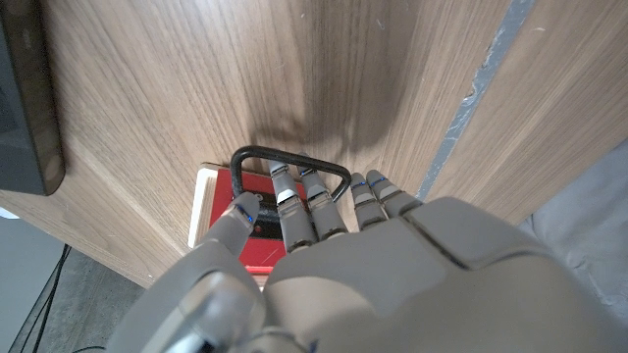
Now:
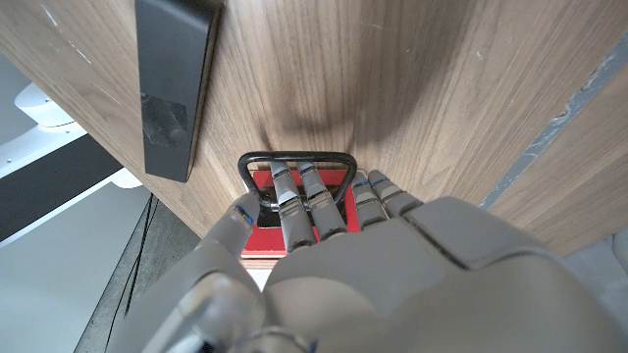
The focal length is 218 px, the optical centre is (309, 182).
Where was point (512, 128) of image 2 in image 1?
[429, 111]
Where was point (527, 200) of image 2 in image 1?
[457, 187]
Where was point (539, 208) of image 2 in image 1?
[468, 195]
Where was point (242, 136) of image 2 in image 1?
[125, 130]
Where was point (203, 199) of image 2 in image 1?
[97, 219]
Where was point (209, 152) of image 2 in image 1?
[84, 154]
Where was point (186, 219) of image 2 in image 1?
[82, 247]
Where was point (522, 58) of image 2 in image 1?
[423, 29]
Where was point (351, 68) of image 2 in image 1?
[241, 36]
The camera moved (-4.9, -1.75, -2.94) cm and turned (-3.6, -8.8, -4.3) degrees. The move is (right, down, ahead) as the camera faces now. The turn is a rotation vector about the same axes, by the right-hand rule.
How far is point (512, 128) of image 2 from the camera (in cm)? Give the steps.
Match in image 1: (429, 111)
Lens distortion: small
Without the rotation = (429, 111) rotated by (3.6, 8.8, 4.3) degrees = (487, 99)
Shift in y = 99 - 128 = -29 px
Pixels from centre = 99 - 182 = -83 px
Depth = (focal length · move down - pixels from centre · move ahead) / shift = (218 · (-1.75) - (-83) · (-2.94)) / (-29) = (-381.5 - 244.02) / (-29) = -625.52 / (-29) = 21.6 cm
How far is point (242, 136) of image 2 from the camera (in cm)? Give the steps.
Match in image 1: (125, 130)
Lens distortion: small
Without the rotation = (125, 130) rotated by (3.6, 8.8, 4.3) degrees = (178, 110)
Shift in x = 178 - 242 = -64 px
Pixels from centre = 178 - 309 = -131 px
Depth = (focal length · move right - pixels from centre · move ahead) / shift = (218 · (-4.9) - (-131) · (-2.94)) / (-64) = (-1068.2 - 385.14) / (-64) = -1453.34 / (-64) = 22.7 cm
